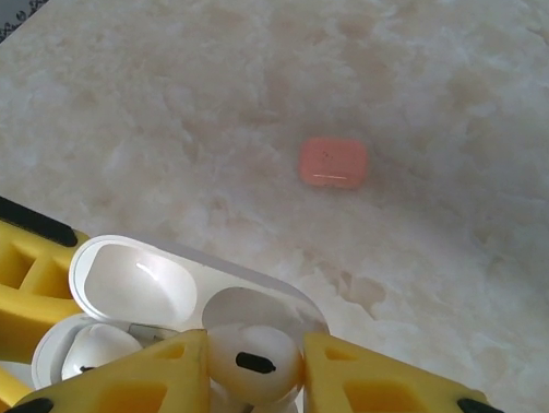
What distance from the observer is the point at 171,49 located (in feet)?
1.544

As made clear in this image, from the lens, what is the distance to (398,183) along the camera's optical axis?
1.266 feet

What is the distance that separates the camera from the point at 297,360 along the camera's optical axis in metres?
0.085

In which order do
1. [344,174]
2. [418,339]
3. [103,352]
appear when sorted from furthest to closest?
[344,174]
[418,339]
[103,352]

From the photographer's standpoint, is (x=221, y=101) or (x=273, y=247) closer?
(x=273, y=247)

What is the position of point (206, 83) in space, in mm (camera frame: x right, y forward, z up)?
(-72, 448, 130)

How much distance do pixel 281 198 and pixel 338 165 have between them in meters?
0.060

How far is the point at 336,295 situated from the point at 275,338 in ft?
0.916

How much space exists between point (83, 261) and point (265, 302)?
0.135 feet

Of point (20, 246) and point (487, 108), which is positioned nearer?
point (20, 246)

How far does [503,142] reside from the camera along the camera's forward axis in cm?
38.8

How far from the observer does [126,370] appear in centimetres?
7.2

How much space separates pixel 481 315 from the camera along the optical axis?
34.1 centimetres

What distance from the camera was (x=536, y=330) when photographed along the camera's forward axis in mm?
333

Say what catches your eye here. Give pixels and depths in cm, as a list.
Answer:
- open case (129,286): 9.4 cm
- seated earbud (96,352): 8.8 cm
- beige marbled table (451,56): 42.5 cm
- closed salmon-pink case (332,161): 37.9 cm

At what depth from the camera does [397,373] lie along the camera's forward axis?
7.3 centimetres

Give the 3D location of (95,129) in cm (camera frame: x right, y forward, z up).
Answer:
(-19.1, 44.5, 8.2)

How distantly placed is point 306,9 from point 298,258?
0.279 m
